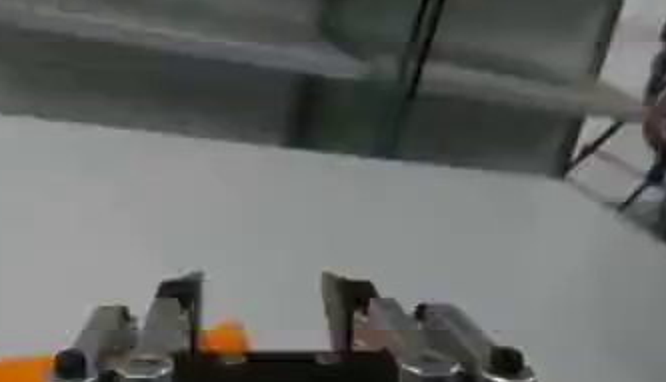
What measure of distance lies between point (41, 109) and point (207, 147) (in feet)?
3.614

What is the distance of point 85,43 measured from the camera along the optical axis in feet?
4.931

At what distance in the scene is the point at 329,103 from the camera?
1.665 meters

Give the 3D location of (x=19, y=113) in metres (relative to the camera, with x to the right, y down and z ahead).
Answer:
(-0.770, -0.188, 1.514)

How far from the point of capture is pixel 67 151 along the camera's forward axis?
52.3 cm

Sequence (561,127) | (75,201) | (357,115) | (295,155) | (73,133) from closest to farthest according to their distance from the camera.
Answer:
(75,201)
(73,133)
(295,155)
(357,115)
(561,127)

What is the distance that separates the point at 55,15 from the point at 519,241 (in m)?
0.925

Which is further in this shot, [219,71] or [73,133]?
[219,71]

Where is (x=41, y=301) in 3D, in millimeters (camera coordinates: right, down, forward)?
(-162, 62, 352)

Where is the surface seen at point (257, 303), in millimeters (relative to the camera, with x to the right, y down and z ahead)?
(-49, 69, 417)

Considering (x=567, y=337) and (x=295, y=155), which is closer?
(x=567, y=337)

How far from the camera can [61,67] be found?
1.508 m

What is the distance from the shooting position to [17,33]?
143.2 centimetres

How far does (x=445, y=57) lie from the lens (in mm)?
1580

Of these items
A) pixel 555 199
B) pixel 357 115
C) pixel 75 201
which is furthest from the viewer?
pixel 357 115

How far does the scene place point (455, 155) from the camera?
1.731 metres

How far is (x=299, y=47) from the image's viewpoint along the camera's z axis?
1.467 meters

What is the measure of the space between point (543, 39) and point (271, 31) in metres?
0.689

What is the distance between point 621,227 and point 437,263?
0.310m

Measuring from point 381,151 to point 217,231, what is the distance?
99.8 centimetres

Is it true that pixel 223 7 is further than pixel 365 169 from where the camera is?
Yes

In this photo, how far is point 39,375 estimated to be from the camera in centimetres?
30.3

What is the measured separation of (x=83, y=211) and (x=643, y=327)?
17.03 inches
